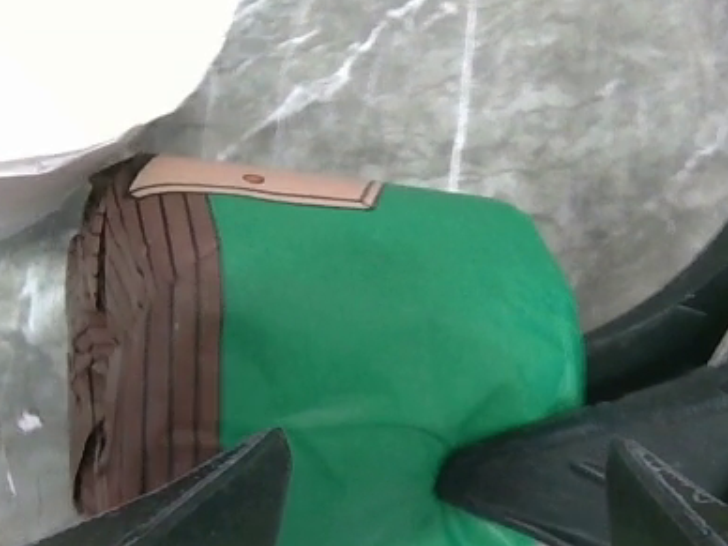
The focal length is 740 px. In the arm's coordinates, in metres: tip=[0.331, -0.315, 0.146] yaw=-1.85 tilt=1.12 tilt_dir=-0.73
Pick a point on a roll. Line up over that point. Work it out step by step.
Roll: at (372, 351)
Spot straight below the gripper: (359, 445)
Gap right in the image ≈ 0.000 m
Gap up in the image ≈ 0.022 m
Image right, in the arm's axes = (cos(yaw), sin(yaw)) = (cos(-1.85), sin(-1.85)) = (-0.276, -0.961)
Image up, in the arm's axes = (-sin(yaw), cos(yaw)) = (0.961, -0.276)
Move = gap right × image right + gap up × image up = 0.000 × (-0.276, -0.961) + 0.022 × (0.961, -0.276) = (0.021, -0.006) m
Goal = tip + move = (0.331, -0.315) + (0.021, -0.006) = (0.352, -0.321) m
Distance to move = √(0.021² + (-0.006)²) = 0.022 m
Already lined up (within 0.02 m)? 0.022 ≥ 0.02, so no
